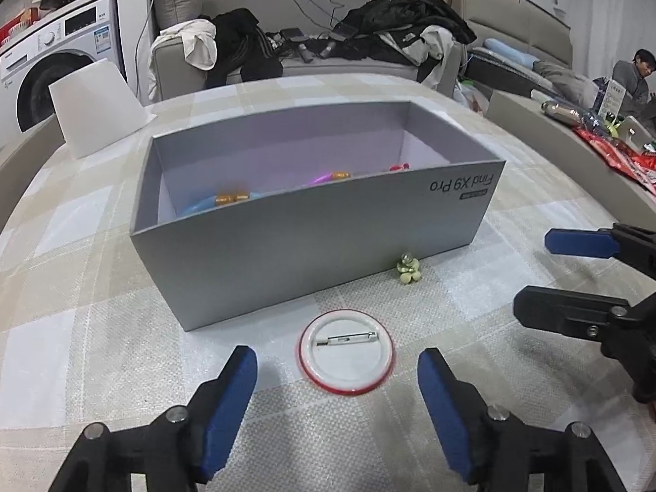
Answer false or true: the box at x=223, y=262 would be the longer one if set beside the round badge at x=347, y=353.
True
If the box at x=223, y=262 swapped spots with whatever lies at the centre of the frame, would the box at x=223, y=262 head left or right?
Right
